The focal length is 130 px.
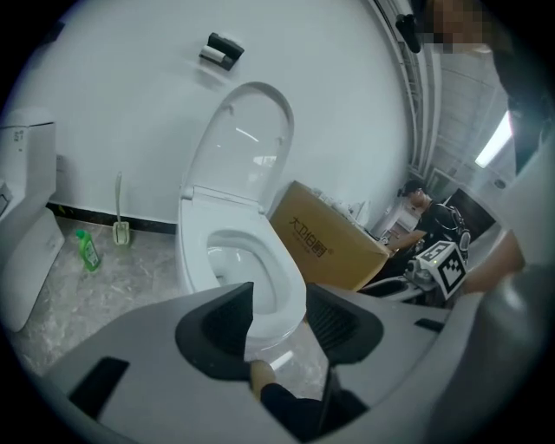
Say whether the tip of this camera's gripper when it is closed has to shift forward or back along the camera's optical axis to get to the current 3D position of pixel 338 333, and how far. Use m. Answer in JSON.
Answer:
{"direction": "back", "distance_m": 0.053}

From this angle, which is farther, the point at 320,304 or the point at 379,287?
the point at 379,287

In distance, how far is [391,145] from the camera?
143.6 cm

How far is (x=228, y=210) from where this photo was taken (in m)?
0.505

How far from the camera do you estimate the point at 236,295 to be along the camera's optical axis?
0.235 feet

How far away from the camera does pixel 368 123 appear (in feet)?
3.231

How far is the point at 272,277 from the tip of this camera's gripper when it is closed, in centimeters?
37.6

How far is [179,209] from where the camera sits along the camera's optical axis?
1.227 feet

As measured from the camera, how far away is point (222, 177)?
49.2 cm

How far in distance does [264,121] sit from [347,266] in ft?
2.598

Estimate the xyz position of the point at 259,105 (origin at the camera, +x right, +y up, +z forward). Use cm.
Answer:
(-8.0, 47.2, 42.7)

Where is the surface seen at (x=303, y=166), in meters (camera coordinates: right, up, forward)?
(0.184, 0.425, 0.969)

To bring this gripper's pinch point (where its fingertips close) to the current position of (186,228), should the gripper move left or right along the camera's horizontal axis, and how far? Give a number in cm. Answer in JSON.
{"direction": "left", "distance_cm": 27.0}

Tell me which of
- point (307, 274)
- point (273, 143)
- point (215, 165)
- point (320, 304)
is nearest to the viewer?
point (320, 304)

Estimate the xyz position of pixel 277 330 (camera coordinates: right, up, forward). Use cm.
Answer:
(-0.5, -22.7, 22.5)

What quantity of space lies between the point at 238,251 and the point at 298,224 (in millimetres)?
463

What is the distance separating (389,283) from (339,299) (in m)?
0.245

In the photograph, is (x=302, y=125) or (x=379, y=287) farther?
(x=302, y=125)

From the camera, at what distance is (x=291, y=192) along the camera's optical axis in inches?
39.21

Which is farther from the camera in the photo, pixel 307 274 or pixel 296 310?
pixel 307 274

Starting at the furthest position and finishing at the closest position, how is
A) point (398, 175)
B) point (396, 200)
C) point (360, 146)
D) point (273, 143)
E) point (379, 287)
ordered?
point (396, 200) > point (398, 175) > point (360, 146) > point (273, 143) > point (379, 287)

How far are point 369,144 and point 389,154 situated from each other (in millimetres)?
814

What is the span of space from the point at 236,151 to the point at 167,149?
38.4 cm

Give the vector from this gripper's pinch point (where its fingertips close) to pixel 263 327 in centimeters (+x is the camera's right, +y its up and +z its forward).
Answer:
(-4.0, -15.9, 10.9)

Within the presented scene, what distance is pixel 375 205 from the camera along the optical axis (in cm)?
245.1

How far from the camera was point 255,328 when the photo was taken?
0.209m

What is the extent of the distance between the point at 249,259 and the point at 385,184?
282.0 cm
